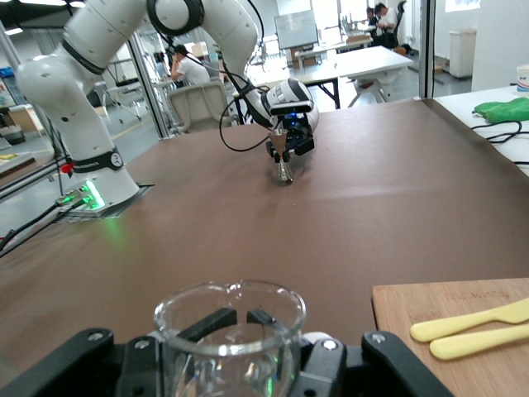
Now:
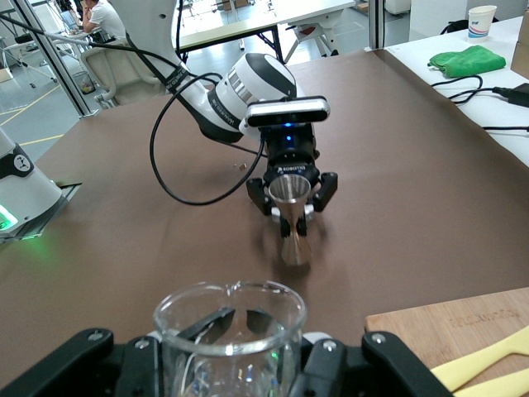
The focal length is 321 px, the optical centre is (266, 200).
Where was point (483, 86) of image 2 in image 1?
[522, 130]
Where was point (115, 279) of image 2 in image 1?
[172, 249]
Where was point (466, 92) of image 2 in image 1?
[504, 134]
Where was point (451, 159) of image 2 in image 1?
[477, 184]
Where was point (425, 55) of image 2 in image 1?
[471, 104]
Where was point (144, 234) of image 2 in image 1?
[199, 221]
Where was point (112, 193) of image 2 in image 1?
[178, 192]
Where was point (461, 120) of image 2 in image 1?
[494, 156]
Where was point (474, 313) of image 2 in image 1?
[468, 291]
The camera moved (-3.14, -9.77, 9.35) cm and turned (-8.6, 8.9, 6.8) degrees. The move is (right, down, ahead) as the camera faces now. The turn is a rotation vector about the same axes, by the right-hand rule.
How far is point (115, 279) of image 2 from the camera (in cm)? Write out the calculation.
In image 1: (172, 249)
Lens distortion: small
Corrected for the turn = (172, 249) rotated by (8.6, -8.9, -6.8) degrees = (121, 216)
Shift in y = 216 - 279 = -63 px
Pixels from centre = 216 - 200 = 16 px
Depth = (focal length * move down - pixels from centre * move ahead) / shift = (321 * (-9.77) - 16 * 9.35) / (-63) = (-3136.17 - 149.6) / (-63) = -3285.77 / (-63) = 52.2 cm
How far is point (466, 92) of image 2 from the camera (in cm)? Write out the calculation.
In image 1: (504, 134)
Lens distortion: small
Corrected for the turn = (504, 134) rotated by (8.6, -8.9, -6.8) degrees = (432, 67)
Shift in x = 432 - 466 = -34 px
Pixels from centre = 432 - 266 = 166 px
Depth = (focal length * move right - pixels from centre * move ahead) / shift = (321 * (-3.14) - 166 * 9.35) / (-34) = (-1007.94 - 1552.1) / (-34) = -2560.04 / (-34) = 75.3 cm
